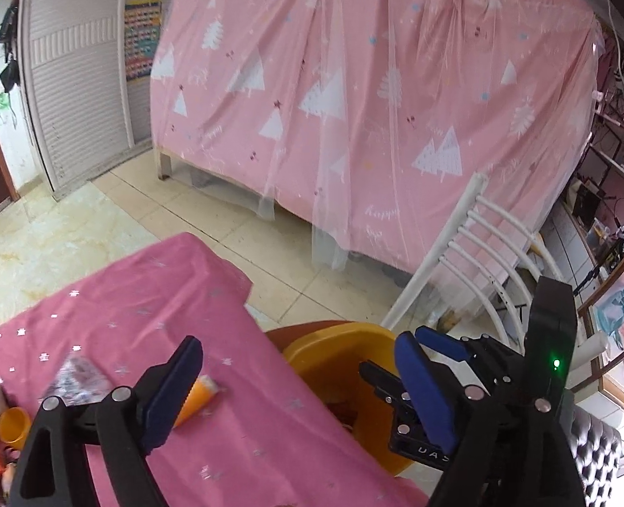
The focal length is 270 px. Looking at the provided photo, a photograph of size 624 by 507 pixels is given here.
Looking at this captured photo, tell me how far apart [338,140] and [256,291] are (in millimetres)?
719

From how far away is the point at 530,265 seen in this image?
0.332 meters

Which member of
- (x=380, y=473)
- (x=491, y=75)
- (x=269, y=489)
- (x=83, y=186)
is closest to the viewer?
(x=269, y=489)

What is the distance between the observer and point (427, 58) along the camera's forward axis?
0.747 meters

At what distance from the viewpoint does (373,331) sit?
0.390m

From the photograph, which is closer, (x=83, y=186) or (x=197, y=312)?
(x=197, y=312)

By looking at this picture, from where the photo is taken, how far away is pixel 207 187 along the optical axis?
1.581m

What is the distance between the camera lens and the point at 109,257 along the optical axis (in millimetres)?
1122

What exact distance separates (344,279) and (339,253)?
0.196 meters

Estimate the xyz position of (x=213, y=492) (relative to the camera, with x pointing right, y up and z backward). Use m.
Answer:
(-0.070, -0.175, -0.133)

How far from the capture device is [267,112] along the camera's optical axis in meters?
1.078

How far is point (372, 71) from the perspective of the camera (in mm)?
819

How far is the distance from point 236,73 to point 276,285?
1.002 m

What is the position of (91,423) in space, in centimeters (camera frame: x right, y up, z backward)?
(-6.7, -5.2, -5.0)

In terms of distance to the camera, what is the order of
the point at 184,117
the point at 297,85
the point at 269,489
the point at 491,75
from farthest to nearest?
1. the point at 184,117
2. the point at 297,85
3. the point at 491,75
4. the point at 269,489

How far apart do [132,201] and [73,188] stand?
2.151ft

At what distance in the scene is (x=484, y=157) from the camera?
32.06 inches

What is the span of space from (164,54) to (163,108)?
0.340 meters

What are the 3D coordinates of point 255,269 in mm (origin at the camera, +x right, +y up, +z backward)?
(-261, -76, -1253)

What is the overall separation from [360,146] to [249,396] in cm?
97.1

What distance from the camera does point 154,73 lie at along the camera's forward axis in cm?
113.3

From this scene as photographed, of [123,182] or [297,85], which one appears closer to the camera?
[297,85]

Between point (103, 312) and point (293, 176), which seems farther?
point (293, 176)
